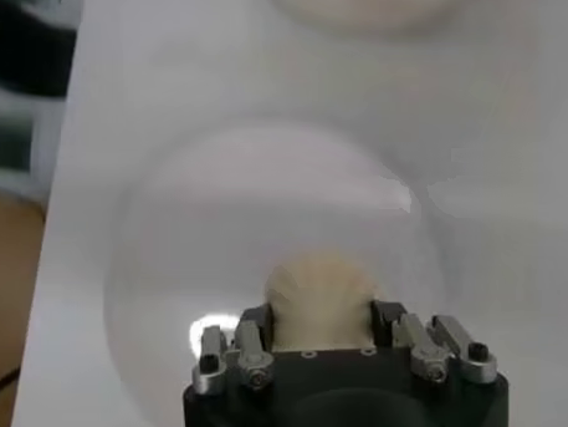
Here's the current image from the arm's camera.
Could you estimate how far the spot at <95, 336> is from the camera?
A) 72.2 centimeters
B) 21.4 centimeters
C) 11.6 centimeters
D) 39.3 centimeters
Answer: D
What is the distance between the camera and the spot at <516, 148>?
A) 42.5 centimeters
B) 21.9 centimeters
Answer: A
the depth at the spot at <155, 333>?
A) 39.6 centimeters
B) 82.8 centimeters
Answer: A
